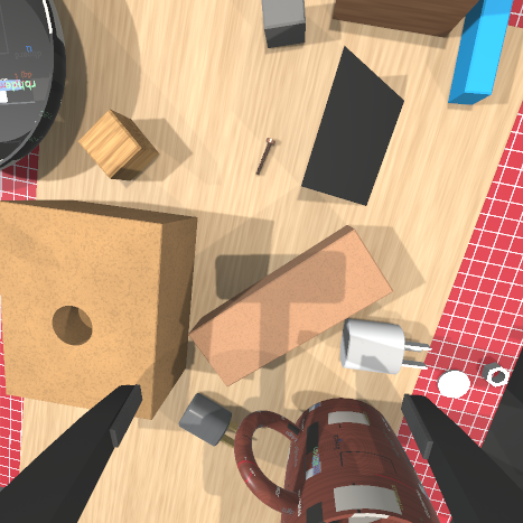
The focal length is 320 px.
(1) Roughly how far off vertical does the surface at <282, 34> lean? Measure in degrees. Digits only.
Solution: 0
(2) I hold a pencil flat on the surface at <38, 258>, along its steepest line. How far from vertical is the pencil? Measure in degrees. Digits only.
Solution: 90
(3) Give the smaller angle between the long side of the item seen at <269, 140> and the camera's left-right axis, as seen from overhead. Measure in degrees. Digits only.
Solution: 67
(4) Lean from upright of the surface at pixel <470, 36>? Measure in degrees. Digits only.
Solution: 0
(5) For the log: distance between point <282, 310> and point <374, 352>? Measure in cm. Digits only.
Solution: 6.2
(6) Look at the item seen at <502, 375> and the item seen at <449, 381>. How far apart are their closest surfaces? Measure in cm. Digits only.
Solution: 0.9
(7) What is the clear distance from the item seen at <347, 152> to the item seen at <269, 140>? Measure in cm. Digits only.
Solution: 2.3
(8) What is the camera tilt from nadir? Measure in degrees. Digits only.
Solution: 13
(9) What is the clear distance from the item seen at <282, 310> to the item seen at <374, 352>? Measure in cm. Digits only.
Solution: 0.9
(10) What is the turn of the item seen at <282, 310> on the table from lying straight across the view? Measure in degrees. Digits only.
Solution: 34
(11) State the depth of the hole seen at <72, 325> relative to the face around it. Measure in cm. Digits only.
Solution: 2.1
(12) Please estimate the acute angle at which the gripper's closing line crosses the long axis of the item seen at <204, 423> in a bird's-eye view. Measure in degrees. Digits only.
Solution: 30
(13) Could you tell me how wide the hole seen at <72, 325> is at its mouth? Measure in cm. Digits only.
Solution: 2.3
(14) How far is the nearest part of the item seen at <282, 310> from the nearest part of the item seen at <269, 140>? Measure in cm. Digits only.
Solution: 5.6
